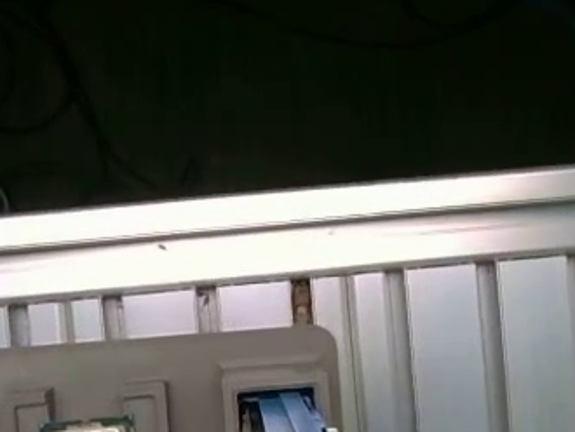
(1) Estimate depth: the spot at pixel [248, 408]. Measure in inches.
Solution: About 9.5 inches.
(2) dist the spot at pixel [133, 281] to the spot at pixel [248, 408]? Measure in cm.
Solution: About 8.0 centimeters.
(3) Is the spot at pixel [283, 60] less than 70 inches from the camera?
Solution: Yes.
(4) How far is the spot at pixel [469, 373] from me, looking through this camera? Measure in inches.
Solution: About 11.5 inches.
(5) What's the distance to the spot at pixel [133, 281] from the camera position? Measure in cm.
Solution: About 28.7 centimeters.
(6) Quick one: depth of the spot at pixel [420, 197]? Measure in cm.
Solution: About 29.6 centimeters.
